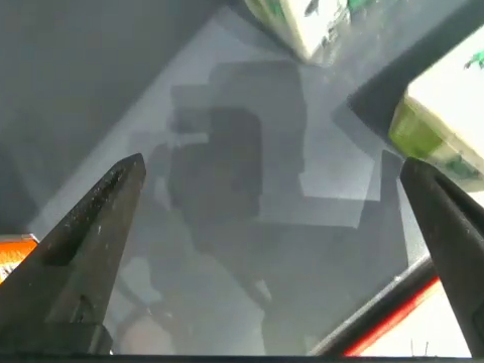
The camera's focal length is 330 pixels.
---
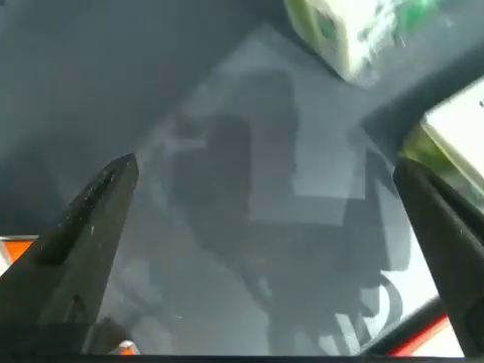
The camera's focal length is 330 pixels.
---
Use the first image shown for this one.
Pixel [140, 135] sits 18 cm from the camera.
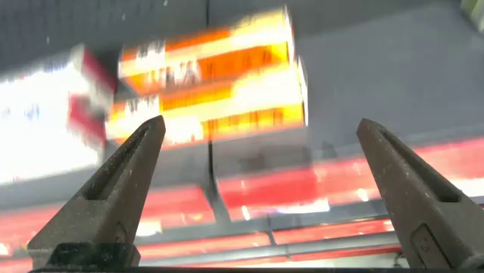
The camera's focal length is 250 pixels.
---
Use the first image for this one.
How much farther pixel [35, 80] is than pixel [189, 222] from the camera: 4 cm.
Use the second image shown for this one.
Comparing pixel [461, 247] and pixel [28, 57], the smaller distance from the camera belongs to pixel [461, 247].
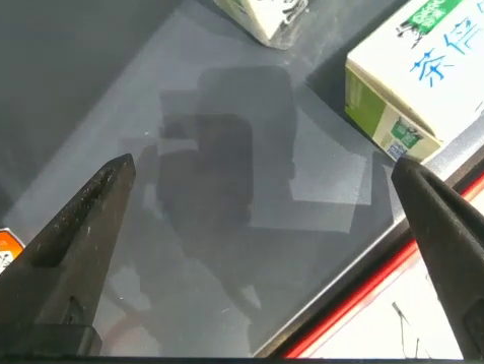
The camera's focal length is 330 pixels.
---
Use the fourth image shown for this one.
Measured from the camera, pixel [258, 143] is 16 cm away.
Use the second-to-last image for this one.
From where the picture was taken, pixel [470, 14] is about 24 cm away.
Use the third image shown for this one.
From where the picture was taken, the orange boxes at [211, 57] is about 27 cm away.
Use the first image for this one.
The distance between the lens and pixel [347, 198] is 15 cm.
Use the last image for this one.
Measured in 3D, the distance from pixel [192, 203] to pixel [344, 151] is 8 cm.
